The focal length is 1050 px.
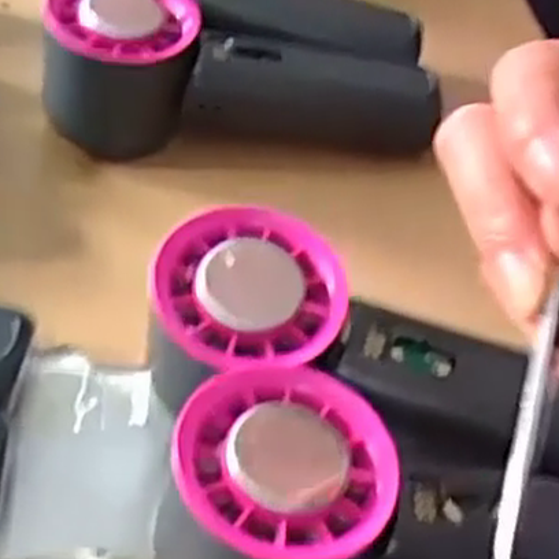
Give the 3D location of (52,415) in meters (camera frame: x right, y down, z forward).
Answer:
(-0.072, 0.043, 0.335)

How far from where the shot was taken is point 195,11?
0.397 meters

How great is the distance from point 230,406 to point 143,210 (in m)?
0.135

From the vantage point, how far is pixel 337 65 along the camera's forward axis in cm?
41.8

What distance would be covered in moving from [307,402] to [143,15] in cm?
18.1

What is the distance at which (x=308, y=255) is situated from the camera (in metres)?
0.319

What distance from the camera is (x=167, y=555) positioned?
0.297 metres

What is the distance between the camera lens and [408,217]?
0.420m

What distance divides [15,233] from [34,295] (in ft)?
0.086

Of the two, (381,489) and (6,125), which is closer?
(381,489)

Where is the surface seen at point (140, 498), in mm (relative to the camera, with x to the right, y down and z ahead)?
(-41, 64, 313)

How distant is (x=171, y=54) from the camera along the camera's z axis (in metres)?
0.382

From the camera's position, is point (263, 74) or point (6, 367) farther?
point (263, 74)

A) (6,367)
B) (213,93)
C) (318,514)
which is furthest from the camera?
(213,93)

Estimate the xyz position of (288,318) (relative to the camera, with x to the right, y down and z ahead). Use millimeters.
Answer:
(3, 11, 304)

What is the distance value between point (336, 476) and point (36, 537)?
95 mm

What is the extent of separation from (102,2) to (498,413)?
8.21 inches

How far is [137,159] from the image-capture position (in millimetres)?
413

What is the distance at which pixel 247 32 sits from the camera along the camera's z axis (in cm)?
41.6

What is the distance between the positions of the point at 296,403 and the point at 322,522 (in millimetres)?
34

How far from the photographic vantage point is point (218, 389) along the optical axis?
11.03 inches

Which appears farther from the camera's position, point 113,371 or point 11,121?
point 11,121

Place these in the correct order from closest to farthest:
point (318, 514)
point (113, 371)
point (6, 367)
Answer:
point (318, 514) < point (6, 367) < point (113, 371)
